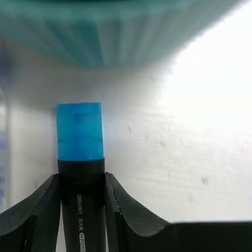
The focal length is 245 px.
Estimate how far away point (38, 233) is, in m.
0.08
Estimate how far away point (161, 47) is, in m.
0.14
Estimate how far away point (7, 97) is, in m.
0.15
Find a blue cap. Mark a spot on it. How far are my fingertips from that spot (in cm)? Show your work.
Where the fingertips would meet: pixel (83, 179), depth ≈ 14.9 cm
Blue cap: pixel (79, 130), depth ≈ 13.1 cm
Forward = object depth - fingertip depth = 13.1 - 14.9 = -1.8 cm
Right of the fingertips ≈ -0.2 cm
Down from the fingertips ≈ -2.9 cm
Total distance = √(forward² + right² + down²) = √((-1.8)² + (-0.2)² + (-2.9)²) = 3.4 cm
